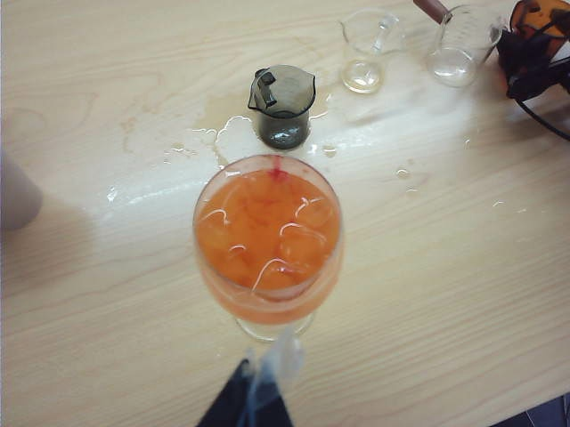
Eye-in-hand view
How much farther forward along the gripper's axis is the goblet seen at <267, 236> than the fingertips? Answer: 9.8 cm
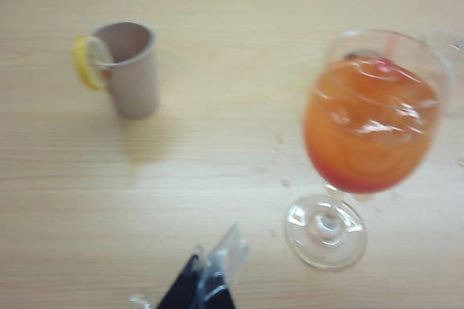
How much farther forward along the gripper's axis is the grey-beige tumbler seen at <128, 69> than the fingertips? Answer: 28.8 cm
